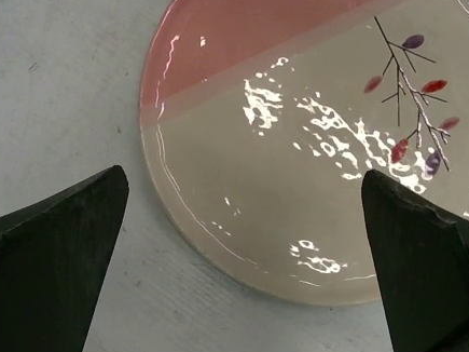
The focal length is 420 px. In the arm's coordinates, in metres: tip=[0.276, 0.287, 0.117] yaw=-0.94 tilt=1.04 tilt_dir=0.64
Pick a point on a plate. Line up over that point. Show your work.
Plate: at (331, 51)
Going straight down, the gripper lands at: (252, 186)
Gap right in the image ~ 0.043 m
Gap up in the image ~ 0.075 m
Image right, in the arm's axes = (cos(yaw), sin(yaw)) = (cos(-0.94), sin(-0.94)) = (0.590, -0.808)
Image up, in the arm's axes = (-sin(yaw), cos(yaw)) = (0.808, 0.590)
Move = gap right * image right + gap up * image up = 0.043 * (0.590, -0.808) + 0.075 * (0.808, 0.590) = (0.086, 0.010) m
Target = tip + move = (0.276, 0.287) + (0.086, 0.010) = (0.362, 0.297) m
Length of the move = sqrt(0.086**2 + 0.010**2) = 0.087 m
Lined up already (within 0.02 m)? 0.087 >= 0.02, so no
